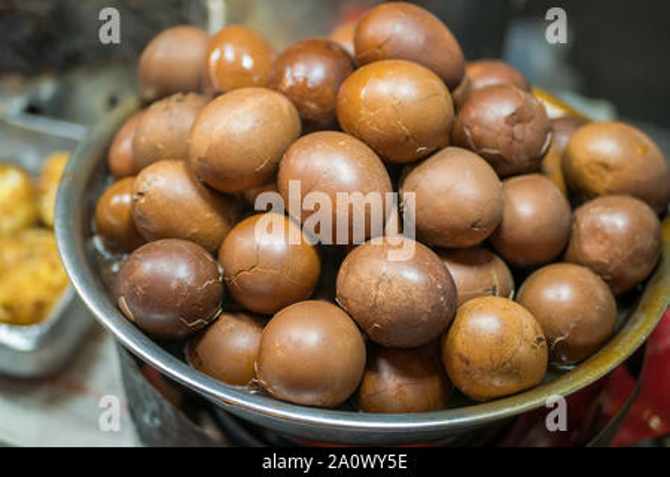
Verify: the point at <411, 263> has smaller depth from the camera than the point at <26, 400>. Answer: yes
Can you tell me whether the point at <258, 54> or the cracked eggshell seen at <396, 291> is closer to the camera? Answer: cracked eggshell seen at <396, 291>
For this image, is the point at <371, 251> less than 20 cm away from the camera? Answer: no
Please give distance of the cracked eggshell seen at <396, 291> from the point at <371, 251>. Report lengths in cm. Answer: 2.0
